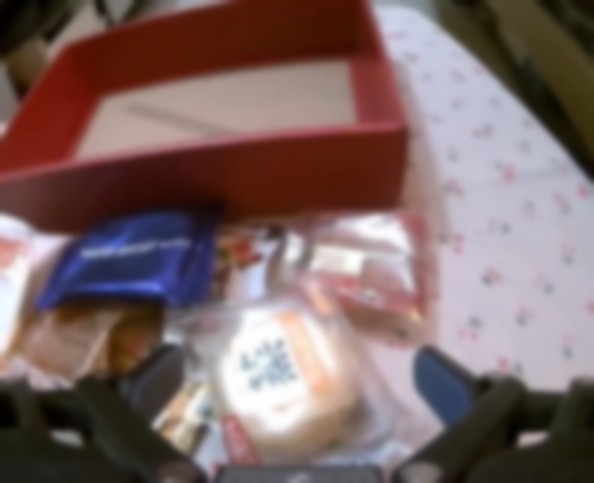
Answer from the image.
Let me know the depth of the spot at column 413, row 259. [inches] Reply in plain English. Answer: About 7.8 inches from the camera.
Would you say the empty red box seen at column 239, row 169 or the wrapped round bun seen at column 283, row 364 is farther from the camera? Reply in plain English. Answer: Probably the empty red box.
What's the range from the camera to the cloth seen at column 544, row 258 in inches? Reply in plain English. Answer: About 8.5 inches.
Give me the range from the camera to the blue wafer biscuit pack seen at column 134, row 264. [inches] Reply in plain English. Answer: Approximately 7.9 inches.
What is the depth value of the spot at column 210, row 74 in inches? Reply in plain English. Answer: Depth: 13.9 inches.
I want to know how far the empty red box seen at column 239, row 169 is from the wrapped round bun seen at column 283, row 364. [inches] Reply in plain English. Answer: roughly 4.5 inches
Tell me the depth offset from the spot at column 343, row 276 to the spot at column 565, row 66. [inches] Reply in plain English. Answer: Approximately 3.2 inches.
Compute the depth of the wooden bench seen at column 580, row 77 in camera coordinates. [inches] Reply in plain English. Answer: It's about 10.4 inches away.
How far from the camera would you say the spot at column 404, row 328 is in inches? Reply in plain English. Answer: Roughly 8.1 inches from the viewpoint.
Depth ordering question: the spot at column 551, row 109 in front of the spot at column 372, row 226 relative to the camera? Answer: no
